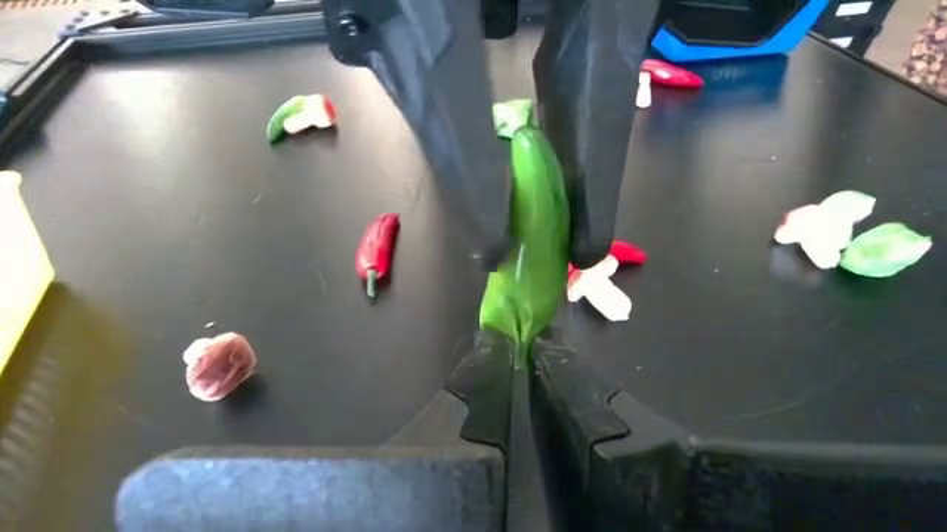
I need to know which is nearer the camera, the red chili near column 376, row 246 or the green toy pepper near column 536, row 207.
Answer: the green toy pepper
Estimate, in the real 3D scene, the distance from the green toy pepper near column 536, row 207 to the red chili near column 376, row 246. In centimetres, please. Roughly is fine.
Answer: 17 cm
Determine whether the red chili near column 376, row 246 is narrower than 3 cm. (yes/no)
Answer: yes
